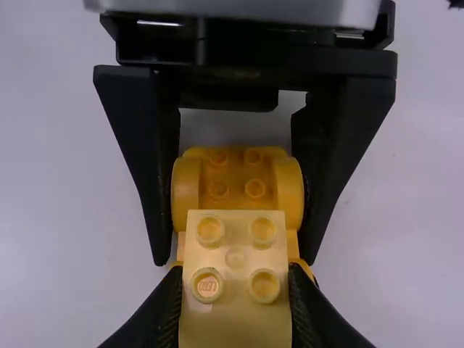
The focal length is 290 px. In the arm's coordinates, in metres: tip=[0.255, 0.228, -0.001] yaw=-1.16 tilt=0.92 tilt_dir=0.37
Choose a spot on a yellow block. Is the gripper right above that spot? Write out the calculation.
Yellow block: at (235, 307)
Spot straight below the gripper: (234, 281)
Gap right in the image: about 0.000 m
Gap up in the image: about -0.009 m
Image right, in the arm's axes = (cos(yaw), sin(yaw)) = (cos(-1.16), sin(-1.16)) = (0.399, -0.917)
Image up, in the arm's axes = (-sin(yaw), cos(yaw)) = (0.917, 0.399)
Move = gap right * image right + gap up * image up = 0.000 * (0.399, -0.917) + (-0.009) * (0.917, 0.399) = (-0.008, -0.004) m
Goal = tip + move = (0.255, 0.228) + (-0.008, -0.004) = (0.247, 0.224) m
Length of the move = sqrt((-0.008)^2 + (-0.004)^2) = 0.009 m
Lined up (within 0.02 m)? 0.009 < 0.02, so yes
